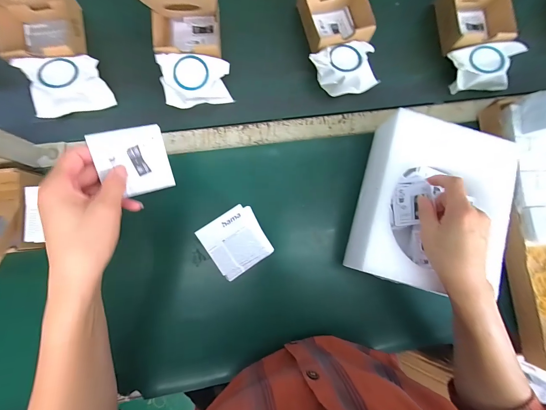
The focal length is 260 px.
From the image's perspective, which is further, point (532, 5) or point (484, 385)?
point (532, 5)

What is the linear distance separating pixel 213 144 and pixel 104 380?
0.336m

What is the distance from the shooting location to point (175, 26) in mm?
443

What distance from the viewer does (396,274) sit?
0.337 metres

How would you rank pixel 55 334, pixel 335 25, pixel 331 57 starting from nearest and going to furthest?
pixel 55 334, pixel 331 57, pixel 335 25

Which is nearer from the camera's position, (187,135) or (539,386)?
(187,135)

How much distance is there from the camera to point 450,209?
0.998ft

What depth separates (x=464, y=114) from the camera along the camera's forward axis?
441mm

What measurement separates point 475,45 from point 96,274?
639mm

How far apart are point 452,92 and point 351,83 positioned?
0.191 metres

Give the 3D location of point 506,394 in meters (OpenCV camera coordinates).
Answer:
(0.270, 0.219, 0.300)

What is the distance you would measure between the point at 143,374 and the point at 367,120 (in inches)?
20.94

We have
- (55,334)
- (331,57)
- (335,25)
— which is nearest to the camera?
(55,334)

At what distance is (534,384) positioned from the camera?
59.4 cm

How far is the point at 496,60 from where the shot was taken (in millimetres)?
425

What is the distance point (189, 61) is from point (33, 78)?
0.729ft

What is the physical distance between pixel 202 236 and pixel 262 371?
0.183 m

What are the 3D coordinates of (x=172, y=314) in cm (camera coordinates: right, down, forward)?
(-17.1, 18.6, 44.2)

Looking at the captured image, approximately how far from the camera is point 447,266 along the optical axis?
30.8 centimetres

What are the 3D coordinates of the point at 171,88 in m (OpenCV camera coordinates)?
(-0.157, -0.179, 0.399)

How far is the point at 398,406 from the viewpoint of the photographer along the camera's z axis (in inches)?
9.27

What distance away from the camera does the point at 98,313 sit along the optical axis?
270mm

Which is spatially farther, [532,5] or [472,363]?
[532,5]
